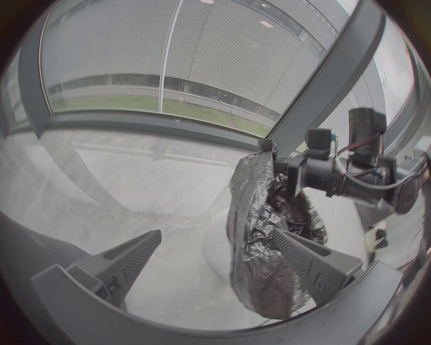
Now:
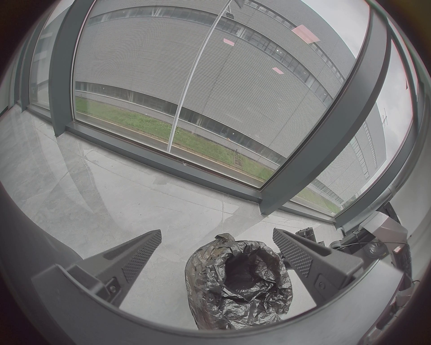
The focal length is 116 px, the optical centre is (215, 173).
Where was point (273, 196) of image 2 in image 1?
[281, 143]
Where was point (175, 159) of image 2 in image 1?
[166, 117]
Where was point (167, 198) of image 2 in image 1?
[164, 159]
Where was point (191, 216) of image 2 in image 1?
[195, 174]
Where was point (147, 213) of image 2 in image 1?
[145, 180]
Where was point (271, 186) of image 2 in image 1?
[277, 133]
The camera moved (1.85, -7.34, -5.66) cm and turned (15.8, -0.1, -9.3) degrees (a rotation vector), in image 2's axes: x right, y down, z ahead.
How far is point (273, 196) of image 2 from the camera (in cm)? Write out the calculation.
In image 1: (281, 143)
Lens distortion: too large to triangulate
Depth ≈ 59.8 cm
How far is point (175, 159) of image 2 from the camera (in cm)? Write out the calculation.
In image 1: (166, 117)
Lens distortion: too large to triangulate
Depth ≈ 58.6 cm
